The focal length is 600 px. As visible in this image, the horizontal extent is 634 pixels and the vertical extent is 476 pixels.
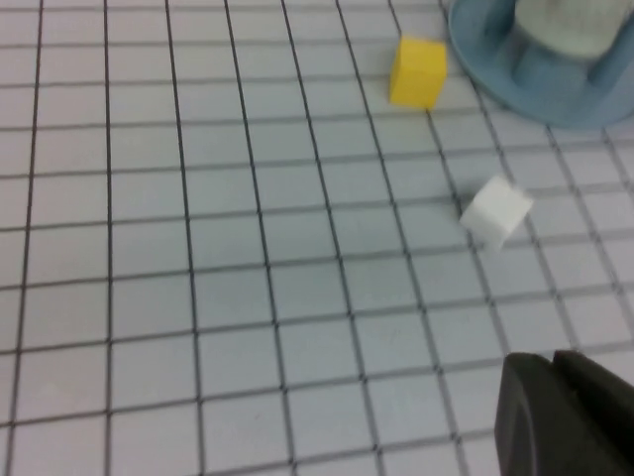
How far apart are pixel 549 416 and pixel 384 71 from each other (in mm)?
454

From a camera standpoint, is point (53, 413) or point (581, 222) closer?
point (53, 413)

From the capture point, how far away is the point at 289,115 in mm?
465

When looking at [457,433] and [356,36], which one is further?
[356,36]

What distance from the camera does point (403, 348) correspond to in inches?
14.94

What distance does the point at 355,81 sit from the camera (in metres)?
0.50

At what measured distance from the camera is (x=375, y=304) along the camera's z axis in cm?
39.1

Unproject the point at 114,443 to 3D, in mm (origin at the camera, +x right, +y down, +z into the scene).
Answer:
(-108, 106, 322)

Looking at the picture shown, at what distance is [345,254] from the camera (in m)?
0.41

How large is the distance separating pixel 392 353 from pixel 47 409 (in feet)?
0.65

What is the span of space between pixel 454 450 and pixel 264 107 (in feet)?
0.92

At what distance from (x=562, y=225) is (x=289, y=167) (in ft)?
0.68

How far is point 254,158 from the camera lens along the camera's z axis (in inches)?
17.24

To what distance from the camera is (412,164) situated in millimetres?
461

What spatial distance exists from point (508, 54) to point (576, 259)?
204mm

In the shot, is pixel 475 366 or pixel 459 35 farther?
pixel 459 35

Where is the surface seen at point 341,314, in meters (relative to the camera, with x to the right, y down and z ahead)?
(0.014, 0.046, 0.384)

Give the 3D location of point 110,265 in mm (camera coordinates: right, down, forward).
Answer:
(-129, 13, 375)

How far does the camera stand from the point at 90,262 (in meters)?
0.37

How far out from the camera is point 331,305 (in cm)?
38.6

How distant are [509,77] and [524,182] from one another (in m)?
0.11
